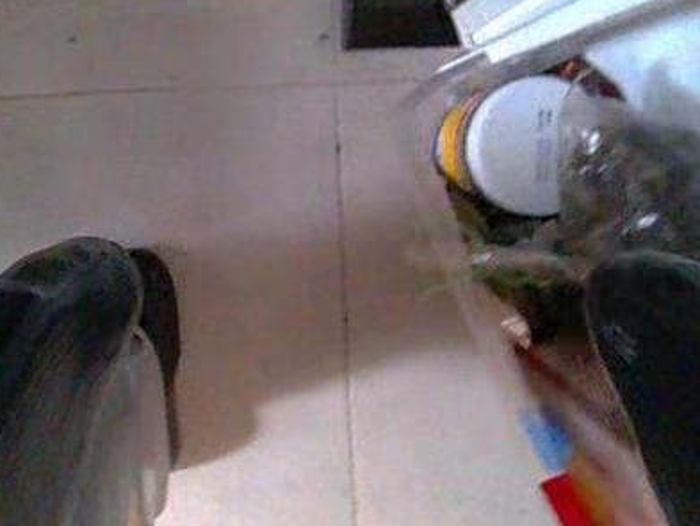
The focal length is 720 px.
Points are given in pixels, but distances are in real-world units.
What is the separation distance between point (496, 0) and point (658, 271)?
1.366ft

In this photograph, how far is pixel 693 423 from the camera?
0.272 ft

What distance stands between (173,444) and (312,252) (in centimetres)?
21.2

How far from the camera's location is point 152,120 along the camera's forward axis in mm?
597

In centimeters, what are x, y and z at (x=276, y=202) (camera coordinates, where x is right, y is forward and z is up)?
(-6.4, 62.5, 5.3)

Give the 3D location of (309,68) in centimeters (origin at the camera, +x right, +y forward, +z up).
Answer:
(-3.5, 60.5, 16.6)

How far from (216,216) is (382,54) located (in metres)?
0.199

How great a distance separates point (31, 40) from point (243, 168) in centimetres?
20.5

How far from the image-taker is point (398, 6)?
56.9 centimetres

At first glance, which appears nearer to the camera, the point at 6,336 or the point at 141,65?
the point at 6,336

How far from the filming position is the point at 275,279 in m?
0.638

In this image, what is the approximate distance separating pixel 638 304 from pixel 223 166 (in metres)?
0.549

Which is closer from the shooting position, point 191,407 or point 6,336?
point 6,336

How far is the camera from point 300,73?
0.605 metres

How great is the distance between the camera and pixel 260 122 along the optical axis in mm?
611

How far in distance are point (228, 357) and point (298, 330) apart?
2.60 inches

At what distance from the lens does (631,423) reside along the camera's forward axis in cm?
9.7

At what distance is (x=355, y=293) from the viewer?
644mm

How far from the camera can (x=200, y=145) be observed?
1.995 ft

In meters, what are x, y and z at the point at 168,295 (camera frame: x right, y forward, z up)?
(-0.155, 0.612, -0.027)
